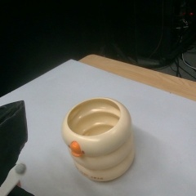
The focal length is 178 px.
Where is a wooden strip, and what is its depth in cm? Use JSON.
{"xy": [174, 82], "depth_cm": 47.5}
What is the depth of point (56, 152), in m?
0.34
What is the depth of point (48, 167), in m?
0.32
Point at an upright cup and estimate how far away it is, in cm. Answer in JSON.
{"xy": [98, 136], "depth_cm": 22.2}
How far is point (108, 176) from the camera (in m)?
0.26
